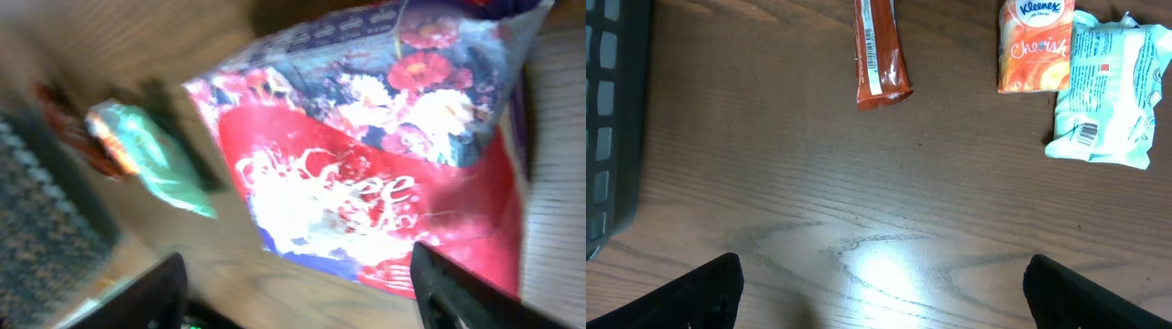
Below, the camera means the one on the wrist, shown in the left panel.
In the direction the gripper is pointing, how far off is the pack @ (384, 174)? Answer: 1.5 centimetres.
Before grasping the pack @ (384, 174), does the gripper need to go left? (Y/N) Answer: N
